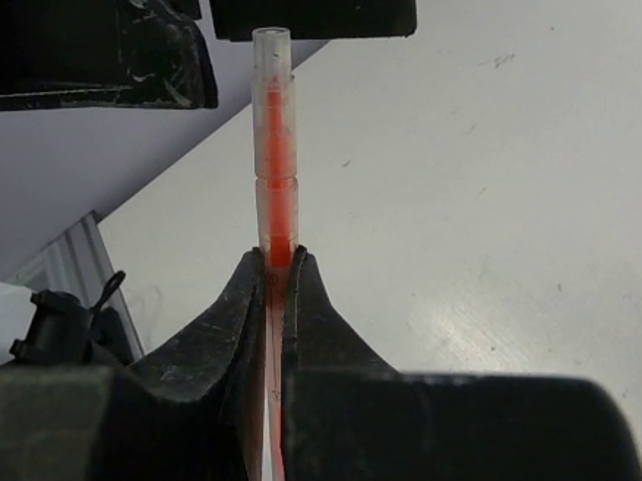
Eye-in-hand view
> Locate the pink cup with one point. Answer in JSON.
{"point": null}
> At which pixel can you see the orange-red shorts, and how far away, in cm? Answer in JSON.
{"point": null, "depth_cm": null}
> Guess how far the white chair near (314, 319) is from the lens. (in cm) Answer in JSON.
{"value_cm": null}
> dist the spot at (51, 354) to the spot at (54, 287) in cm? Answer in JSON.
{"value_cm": 27.8}
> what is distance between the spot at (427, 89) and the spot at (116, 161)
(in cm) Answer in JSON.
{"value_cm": 43.9}
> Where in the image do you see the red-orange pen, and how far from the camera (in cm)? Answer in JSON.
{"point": [277, 146], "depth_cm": 12.7}
